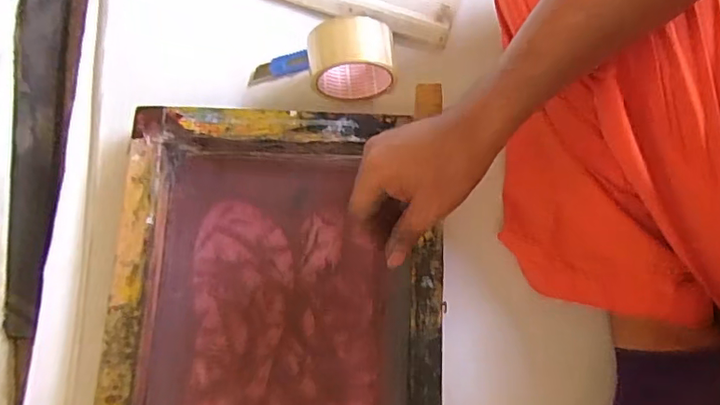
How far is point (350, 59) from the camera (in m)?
0.536
